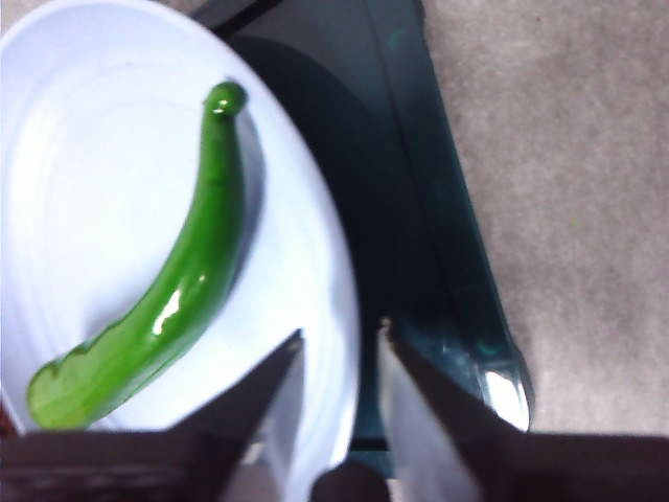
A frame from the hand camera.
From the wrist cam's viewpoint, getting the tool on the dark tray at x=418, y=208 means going up.
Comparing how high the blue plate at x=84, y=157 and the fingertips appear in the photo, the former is higher.
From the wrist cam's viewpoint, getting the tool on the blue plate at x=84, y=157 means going up.
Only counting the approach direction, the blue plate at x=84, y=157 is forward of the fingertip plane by 7.4 centimetres.
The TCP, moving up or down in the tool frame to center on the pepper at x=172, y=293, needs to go 0.6 centimetres up.
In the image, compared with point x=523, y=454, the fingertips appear higher.
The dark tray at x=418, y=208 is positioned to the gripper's right.
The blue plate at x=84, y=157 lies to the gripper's left.
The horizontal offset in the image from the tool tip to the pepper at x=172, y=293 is 5.3 centimetres left.
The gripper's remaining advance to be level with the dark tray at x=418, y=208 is 1.5 centimetres.
